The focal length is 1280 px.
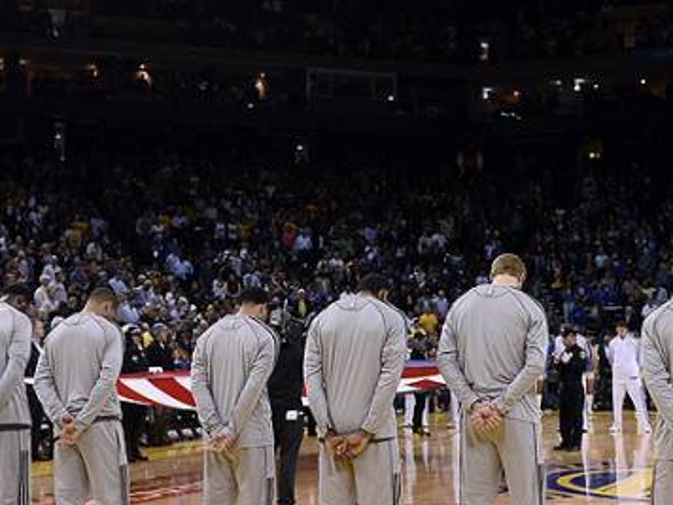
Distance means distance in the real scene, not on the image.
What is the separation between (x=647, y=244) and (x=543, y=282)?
9.35 feet

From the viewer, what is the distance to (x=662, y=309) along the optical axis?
23.2 feet

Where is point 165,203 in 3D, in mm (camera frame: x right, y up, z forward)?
(-4874, 1399, 36305)

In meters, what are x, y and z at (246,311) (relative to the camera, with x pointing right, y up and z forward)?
(-0.59, -0.38, 8.36)

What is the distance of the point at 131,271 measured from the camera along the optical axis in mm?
30769

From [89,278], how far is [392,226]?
12527mm

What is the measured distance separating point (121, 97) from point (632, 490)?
25.8 metres

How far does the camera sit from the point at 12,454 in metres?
8.80

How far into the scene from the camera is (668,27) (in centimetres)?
4014

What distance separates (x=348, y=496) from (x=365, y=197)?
32036 millimetres

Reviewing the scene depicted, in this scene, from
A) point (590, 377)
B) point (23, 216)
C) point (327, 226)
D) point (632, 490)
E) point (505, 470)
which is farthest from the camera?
point (327, 226)

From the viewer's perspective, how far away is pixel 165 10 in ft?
128

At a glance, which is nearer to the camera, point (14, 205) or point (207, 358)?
point (207, 358)

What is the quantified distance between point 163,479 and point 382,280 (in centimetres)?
798

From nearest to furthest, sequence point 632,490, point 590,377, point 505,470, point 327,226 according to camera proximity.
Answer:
point 505,470
point 632,490
point 590,377
point 327,226

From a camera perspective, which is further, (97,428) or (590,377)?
(590,377)

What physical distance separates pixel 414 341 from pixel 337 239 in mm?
12698

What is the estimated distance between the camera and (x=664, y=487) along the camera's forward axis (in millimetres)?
6811

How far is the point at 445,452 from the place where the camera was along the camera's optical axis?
18065mm

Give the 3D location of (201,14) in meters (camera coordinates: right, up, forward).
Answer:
(-4.18, 7.36, 39.27)

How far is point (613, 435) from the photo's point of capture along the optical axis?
20.7m

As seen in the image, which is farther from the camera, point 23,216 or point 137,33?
point 137,33

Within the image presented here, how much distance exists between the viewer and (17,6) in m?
36.0
